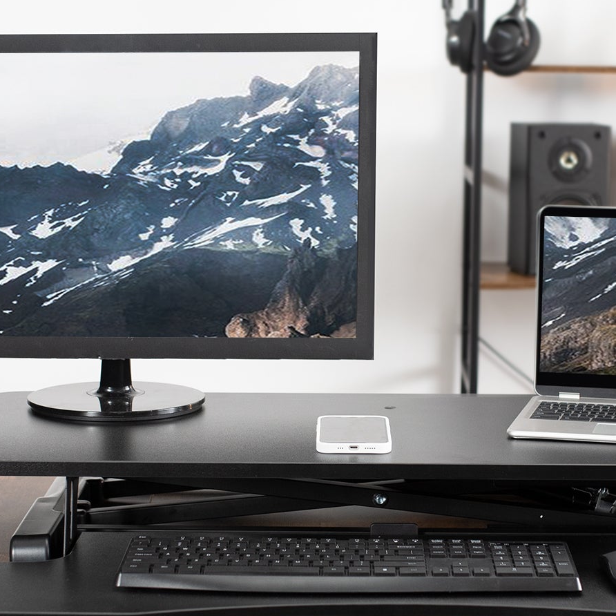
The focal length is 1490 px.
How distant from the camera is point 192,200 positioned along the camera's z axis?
73.6 inches

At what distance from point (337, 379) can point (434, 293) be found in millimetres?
245

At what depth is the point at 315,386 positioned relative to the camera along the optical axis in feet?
9.31

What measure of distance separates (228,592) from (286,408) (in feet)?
1.49

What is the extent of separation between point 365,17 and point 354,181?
0.91m

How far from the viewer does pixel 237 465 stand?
1.68m

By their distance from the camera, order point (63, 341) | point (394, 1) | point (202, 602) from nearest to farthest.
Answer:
point (202, 602) < point (63, 341) < point (394, 1)

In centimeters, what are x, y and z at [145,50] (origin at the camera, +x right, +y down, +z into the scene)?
(-20, -31, 185)

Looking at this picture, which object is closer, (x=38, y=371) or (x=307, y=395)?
(x=307, y=395)

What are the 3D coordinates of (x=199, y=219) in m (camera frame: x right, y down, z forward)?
(-0.14, -0.11, 1.88)

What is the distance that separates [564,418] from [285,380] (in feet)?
3.47

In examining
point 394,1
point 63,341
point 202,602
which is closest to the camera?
point 202,602

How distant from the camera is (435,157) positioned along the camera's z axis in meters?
2.75

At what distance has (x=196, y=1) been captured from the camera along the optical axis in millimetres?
2722

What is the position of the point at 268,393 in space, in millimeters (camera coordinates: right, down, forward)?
(-59, 128, 2228)

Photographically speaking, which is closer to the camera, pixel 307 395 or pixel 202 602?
pixel 202 602

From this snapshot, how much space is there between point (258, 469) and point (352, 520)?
27cm

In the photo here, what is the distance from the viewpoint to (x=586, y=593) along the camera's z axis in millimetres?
1573

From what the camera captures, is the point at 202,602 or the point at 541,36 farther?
the point at 541,36

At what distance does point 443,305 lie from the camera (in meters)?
2.79

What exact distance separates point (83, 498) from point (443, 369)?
1.07 m

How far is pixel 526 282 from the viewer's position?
8.10 feet

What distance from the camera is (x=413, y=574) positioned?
62.1 inches
